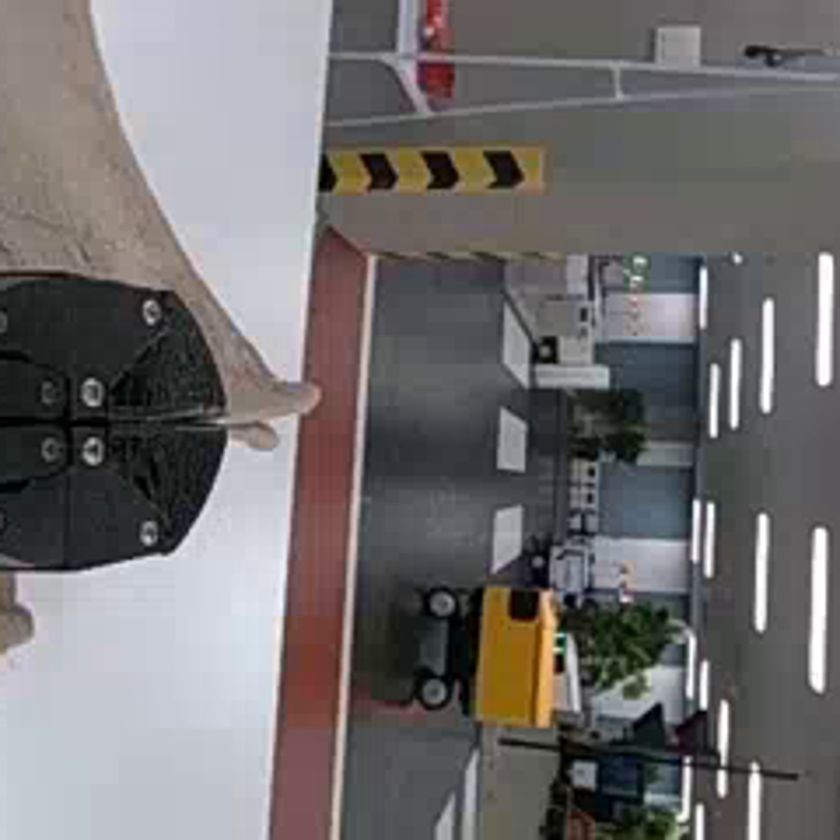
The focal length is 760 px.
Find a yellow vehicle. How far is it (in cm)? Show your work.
Position in the image: (502, 621)
Edge pixels: (484, 589), (484, 722)
Apparent size = 722 - 589 = 133 px
True size ~ 70.4 cm
Distance = focal length * true size / apparent size = 760 * 70.4 / 133 = 402.3 cm
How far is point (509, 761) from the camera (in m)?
7.627
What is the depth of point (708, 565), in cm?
1215.9
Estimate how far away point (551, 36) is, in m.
2.181
